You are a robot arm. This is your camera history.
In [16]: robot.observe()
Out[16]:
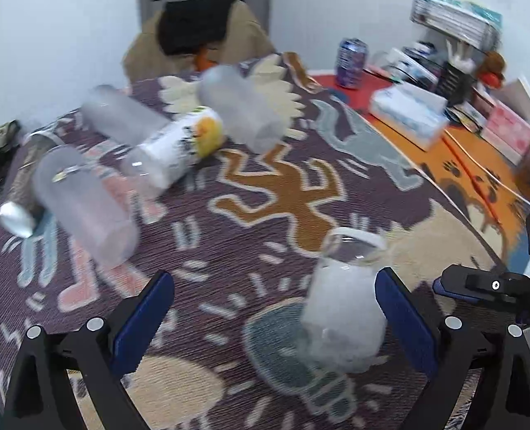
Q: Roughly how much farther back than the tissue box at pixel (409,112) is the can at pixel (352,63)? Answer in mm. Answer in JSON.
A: {"value_mm": 87}
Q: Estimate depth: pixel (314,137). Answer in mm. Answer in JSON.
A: {"value_mm": 373}
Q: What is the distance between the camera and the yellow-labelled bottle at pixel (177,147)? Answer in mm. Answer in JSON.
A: {"value_mm": 269}
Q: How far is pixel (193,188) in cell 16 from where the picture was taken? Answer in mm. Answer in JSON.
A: {"value_mm": 301}
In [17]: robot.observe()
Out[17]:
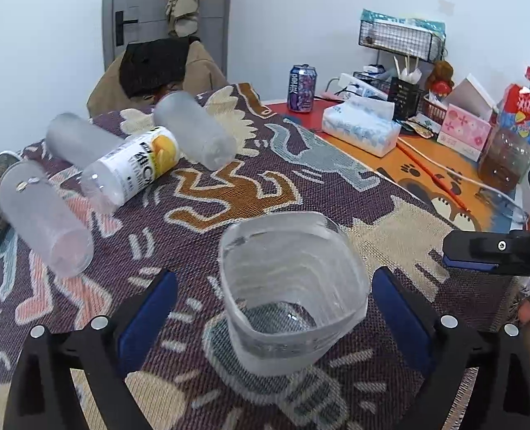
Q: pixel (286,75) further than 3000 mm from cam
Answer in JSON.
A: {"value": false}
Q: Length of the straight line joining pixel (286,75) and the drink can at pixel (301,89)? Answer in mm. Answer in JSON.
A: {"value_mm": 846}
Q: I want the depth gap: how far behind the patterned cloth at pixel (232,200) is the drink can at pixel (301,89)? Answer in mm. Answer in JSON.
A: {"value_mm": 231}
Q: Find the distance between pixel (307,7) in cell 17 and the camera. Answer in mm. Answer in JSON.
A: {"value_mm": 910}
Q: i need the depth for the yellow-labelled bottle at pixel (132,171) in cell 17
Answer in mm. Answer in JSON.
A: {"value_mm": 259}
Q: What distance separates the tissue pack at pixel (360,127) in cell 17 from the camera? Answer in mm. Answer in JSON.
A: {"value_mm": 422}
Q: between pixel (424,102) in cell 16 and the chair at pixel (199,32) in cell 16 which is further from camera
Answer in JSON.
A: {"value": "chair at pixel (199,32) in cell 16"}
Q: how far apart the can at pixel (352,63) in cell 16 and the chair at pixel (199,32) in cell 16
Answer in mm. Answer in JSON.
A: {"value_mm": 609}
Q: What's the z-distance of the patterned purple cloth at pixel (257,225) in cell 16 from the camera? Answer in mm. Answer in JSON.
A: {"value_mm": 272}
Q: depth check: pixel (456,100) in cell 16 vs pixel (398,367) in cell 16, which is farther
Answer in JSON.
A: {"value": "pixel (456,100) in cell 16"}
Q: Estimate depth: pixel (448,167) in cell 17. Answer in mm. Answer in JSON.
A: {"value_mm": 436}
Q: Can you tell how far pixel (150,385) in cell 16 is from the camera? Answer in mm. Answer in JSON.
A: {"value_mm": 164}
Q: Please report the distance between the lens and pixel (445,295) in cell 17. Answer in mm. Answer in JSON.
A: {"value_mm": 205}
